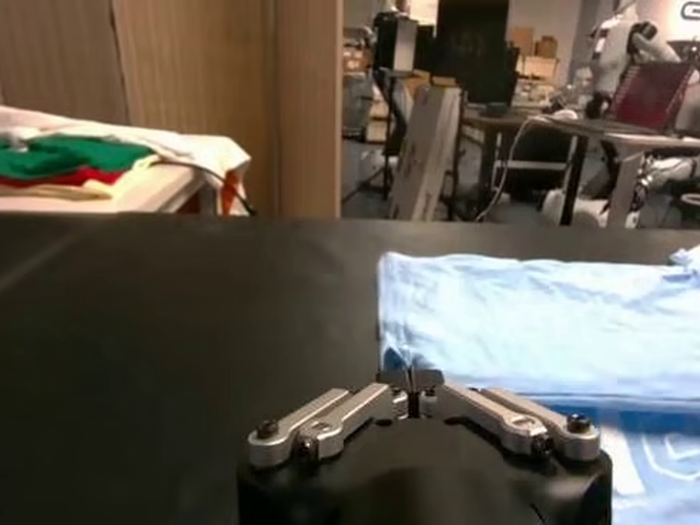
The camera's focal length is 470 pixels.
(1) Measured from the camera, is the shirt seen at (x=618, y=321) farther than the surface at (x=136, y=390)? Yes or no?
Solution: Yes
(2) Looking at this photo, what's the depth of the surface at (x=613, y=360)? No need to be exact. Write numbers in words.
Solution: Twelve inches
(3) what is distance of the surface at (x=528, y=141) to the camera
No need to be exact. Write numbers in words.
Solution: One hundred forty-five inches
(4) distance from camera to the surface at (x=143, y=363)? No need to be exact. Write numbers in words.
Solution: Twelve inches
(5) distance from camera to the surface at (x=196, y=114)? No need to be exact. Write numbers in words.
Solution: Sixty-five inches
(6) What distance separates the surface at (x=148, y=418) from the camera? No need to be exact. Write numbers in words.
Solution: Ten inches
(7) How distant is the shirt seen at (x=618, y=321) from the surface at (x=196, y=114)? No need to be exact. Write numbers in words.
Solution: Sixty-three inches
(8) I'd like to know the distance between the surface at (x=143, y=363) and the surface at (x=569, y=374). No need to be exact. Write numbers in words.
Solution: Ten inches
